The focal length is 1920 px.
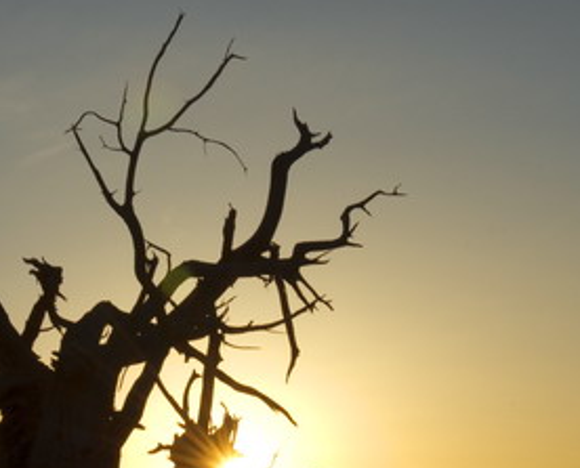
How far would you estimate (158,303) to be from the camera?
53.9 feet

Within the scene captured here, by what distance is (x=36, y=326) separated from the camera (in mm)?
16968

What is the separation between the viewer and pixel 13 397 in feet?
53.3

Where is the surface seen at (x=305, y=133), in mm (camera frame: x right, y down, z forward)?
(136, -876, 16785)

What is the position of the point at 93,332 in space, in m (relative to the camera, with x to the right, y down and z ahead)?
(-1.65, 0.83, 16.11)

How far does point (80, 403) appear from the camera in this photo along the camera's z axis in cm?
1596

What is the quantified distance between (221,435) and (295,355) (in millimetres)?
1366

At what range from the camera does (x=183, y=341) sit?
16.6 metres

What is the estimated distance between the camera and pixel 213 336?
1675 centimetres

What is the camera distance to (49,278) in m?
16.8

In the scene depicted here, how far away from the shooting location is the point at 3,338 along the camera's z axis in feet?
53.8

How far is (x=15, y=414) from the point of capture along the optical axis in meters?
16.3

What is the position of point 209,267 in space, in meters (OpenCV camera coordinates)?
(-0.70, 0.29, 16.66)
